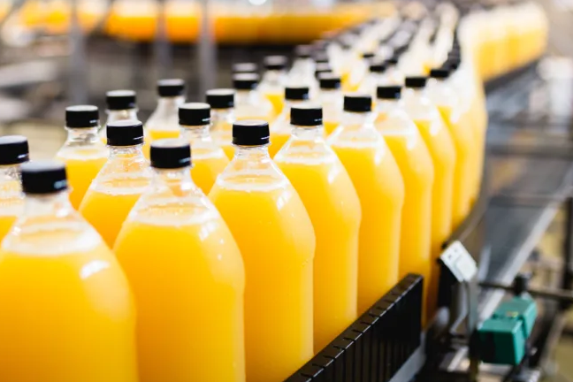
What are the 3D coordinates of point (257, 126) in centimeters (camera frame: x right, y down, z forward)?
(-3, -7, 74)

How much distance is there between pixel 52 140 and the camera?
16.3 ft

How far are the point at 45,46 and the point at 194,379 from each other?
317 cm

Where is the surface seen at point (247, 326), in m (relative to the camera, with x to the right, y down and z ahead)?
(-0.04, 0.14, 0.79)

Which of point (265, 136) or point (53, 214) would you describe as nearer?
point (53, 214)

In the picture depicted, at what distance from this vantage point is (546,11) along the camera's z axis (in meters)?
3.95

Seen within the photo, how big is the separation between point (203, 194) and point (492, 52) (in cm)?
221

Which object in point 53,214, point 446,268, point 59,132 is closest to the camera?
point 53,214

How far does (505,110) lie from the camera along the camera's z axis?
2629 millimetres

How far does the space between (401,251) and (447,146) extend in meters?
0.22

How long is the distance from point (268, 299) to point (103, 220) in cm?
19

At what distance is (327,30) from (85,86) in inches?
42.9

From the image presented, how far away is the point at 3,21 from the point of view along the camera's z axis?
2.56 m

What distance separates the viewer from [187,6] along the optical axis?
329 cm

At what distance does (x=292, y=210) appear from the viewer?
30.5 inches

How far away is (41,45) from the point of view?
346 centimetres

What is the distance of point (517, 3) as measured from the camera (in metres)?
3.62

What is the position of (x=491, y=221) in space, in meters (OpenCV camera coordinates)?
(0.55, 0.08, 2.01)

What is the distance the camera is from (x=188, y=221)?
670 millimetres

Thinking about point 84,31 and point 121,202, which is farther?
point 84,31

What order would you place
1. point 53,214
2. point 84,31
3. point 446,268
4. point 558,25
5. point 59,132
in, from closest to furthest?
point 53,214 < point 446,268 < point 84,31 < point 558,25 < point 59,132

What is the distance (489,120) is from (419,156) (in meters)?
1.28

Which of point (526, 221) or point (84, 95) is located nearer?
point (526, 221)
